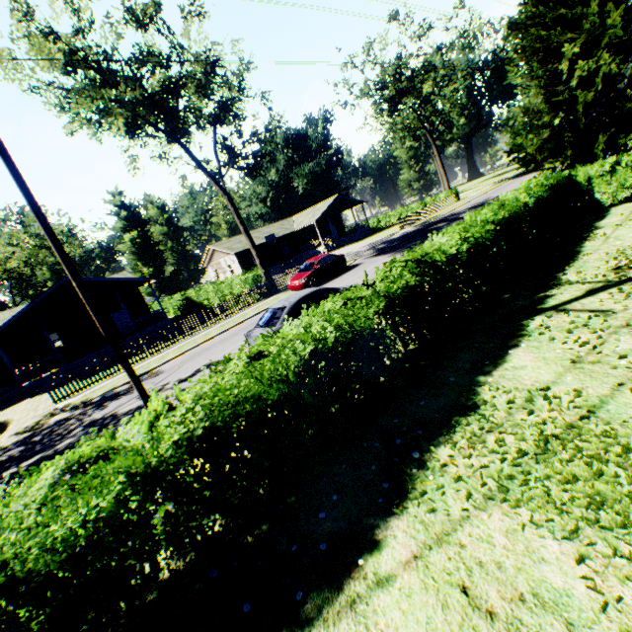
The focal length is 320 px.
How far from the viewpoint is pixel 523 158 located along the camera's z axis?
1794 centimetres

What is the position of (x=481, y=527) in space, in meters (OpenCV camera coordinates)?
(1.69, 2.17, 3.23)

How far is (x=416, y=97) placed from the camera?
3975cm

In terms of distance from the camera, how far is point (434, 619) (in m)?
2.69

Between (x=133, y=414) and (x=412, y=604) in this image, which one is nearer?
(x=412, y=604)

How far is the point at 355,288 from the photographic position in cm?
652

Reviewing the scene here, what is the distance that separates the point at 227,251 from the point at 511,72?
31285mm

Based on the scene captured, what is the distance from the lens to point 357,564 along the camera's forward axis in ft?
11.0

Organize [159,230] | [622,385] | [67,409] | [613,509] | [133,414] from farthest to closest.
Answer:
[159,230]
[67,409]
[133,414]
[622,385]
[613,509]

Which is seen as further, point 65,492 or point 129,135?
point 129,135

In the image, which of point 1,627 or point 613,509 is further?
point 613,509

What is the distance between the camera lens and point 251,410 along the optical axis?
392 centimetres

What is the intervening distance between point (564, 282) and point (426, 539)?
7.39m

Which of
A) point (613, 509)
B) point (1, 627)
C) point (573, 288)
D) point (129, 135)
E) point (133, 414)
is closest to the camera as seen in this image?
point (1, 627)

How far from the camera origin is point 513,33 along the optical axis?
16.0 metres

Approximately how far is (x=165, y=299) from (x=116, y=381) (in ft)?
96.1

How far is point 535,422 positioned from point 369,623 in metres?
3.04

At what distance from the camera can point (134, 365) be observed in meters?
18.0

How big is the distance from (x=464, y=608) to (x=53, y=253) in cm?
9376

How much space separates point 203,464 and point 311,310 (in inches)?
123

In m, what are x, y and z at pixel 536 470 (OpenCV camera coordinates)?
(2.49, 1.75, 3.57)

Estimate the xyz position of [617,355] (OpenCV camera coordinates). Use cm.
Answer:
(457, 61, 479)

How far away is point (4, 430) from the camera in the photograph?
15.5 meters
